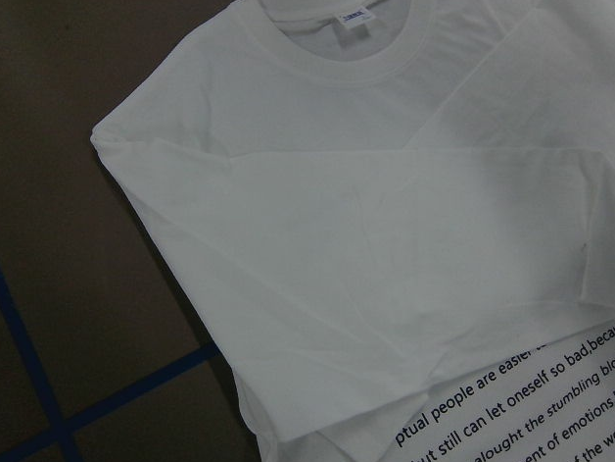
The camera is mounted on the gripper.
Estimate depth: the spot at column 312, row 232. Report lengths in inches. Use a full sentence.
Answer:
From where the picture was taken, the spot at column 312, row 232 is about 14.1 inches away.
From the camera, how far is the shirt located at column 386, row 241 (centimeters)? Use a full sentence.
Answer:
The shirt located at column 386, row 241 sits 36.2 centimeters from the camera.
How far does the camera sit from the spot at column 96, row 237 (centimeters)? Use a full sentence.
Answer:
The spot at column 96, row 237 has a depth from the camera of 33.7 centimeters.
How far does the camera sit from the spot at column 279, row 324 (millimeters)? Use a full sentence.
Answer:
The depth of the spot at column 279, row 324 is 332 millimeters.
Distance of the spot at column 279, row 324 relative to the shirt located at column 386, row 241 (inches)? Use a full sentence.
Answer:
Measured point to point, the shirt located at column 386, row 241 and the spot at column 279, row 324 are 4.2 inches apart.
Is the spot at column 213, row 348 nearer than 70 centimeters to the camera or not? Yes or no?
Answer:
yes
